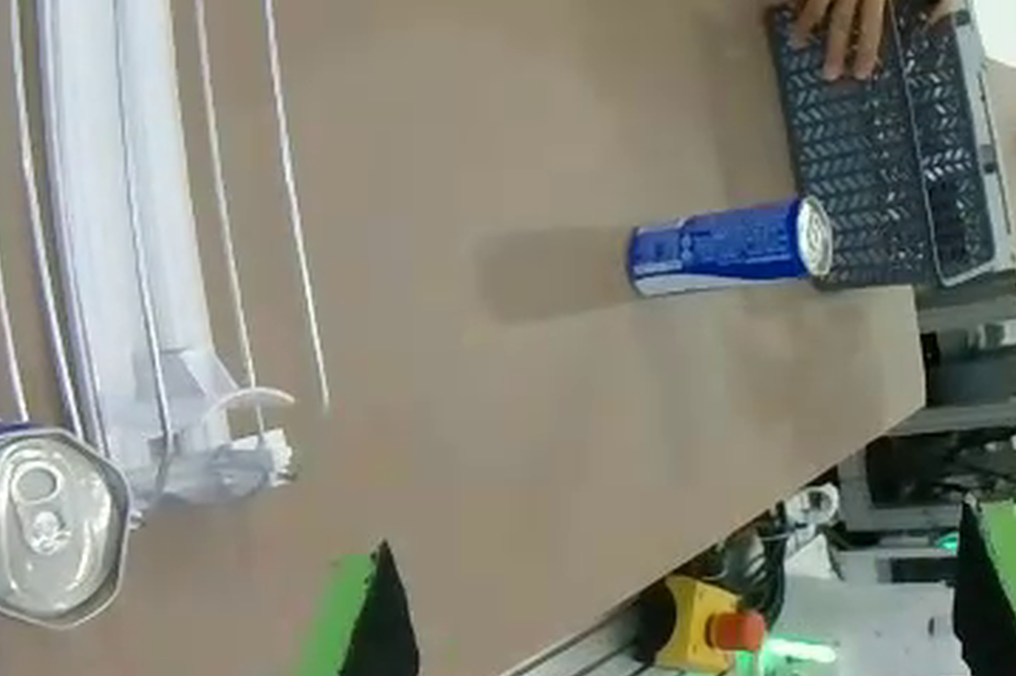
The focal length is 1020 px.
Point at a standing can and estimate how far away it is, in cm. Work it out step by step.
Pixel: (725, 244)
Edges: (625, 256), (834, 237)
Size in pixels = √((834 − 625)² + (256 − 237)²) = 210 px
True size ≈ 14.5 cm
Depth = focal length × true size / size in pixels = 1020 × 14.5 / 210 = 70.4 cm
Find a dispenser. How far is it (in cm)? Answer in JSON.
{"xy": [21, 46], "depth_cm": 35.3}
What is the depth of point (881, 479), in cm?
308.7
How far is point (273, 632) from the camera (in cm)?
42.2
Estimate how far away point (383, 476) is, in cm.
49.6
